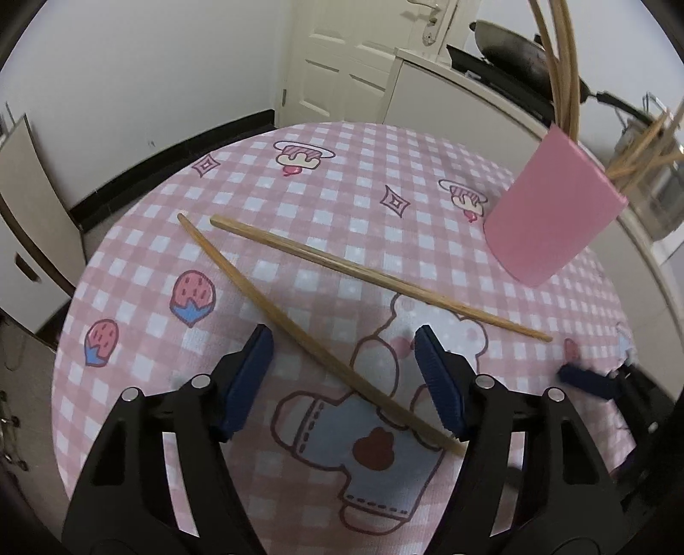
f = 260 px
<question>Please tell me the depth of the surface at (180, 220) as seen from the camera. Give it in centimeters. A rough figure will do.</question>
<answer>about 15 cm</answer>
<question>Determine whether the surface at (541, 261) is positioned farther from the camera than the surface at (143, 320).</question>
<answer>yes</answer>
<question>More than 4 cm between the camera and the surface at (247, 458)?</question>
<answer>yes</answer>
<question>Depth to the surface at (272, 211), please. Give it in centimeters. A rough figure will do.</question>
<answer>about 17 cm</answer>
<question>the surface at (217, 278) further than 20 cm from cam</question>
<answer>no</answer>
